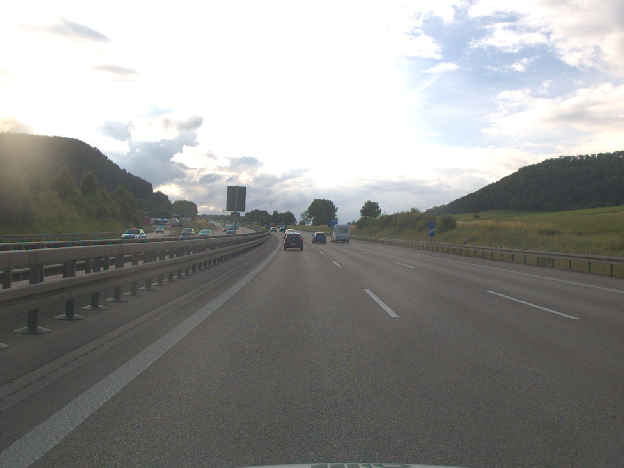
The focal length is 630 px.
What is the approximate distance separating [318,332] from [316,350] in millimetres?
1471

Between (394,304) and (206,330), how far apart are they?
5.12 metres

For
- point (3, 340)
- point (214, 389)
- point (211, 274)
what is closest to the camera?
point (214, 389)

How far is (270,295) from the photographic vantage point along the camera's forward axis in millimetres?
15313

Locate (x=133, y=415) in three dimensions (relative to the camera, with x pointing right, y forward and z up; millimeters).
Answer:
(-1468, 5236, -1429)

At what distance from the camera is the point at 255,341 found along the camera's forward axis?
347 inches

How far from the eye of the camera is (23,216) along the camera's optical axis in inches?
2458

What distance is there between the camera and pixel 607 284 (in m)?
19.4

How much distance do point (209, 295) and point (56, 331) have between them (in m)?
6.06

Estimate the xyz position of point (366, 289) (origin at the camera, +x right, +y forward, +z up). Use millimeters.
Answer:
(1492, 17115, -1434)

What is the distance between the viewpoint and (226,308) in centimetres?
1243

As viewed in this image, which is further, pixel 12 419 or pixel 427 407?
pixel 427 407

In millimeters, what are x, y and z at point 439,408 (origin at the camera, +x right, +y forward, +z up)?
(1120, 5504, -1454)

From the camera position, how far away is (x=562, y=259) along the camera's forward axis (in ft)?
110

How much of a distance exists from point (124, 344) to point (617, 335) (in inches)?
287

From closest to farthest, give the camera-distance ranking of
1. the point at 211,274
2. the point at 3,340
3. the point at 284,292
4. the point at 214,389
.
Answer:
the point at 214,389, the point at 3,340, the point at 284,292, the point at 211,274

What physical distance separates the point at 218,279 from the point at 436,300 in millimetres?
7984

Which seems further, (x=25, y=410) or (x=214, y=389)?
(x=214, y=389)

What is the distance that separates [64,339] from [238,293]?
720cm

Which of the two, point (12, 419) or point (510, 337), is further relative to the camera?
point (510, 337)

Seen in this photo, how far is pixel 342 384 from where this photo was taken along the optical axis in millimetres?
6343

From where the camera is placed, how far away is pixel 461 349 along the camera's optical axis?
8369 mm

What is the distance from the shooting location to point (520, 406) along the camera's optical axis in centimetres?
557
